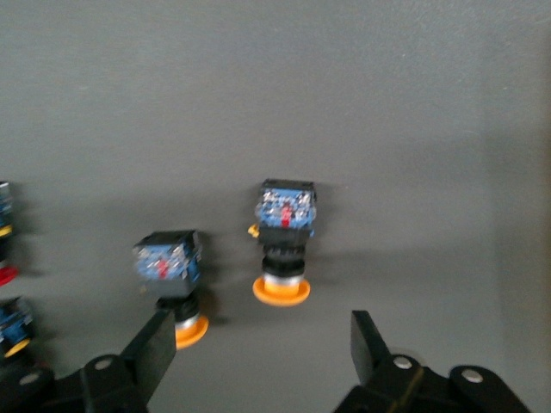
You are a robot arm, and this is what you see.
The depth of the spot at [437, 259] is 9.3 in.
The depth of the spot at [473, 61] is 7.7 in.
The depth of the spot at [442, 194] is 8.7 in.
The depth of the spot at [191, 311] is 9.4 in.
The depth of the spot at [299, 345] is 10.5 in.
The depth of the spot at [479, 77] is 7.8 in.
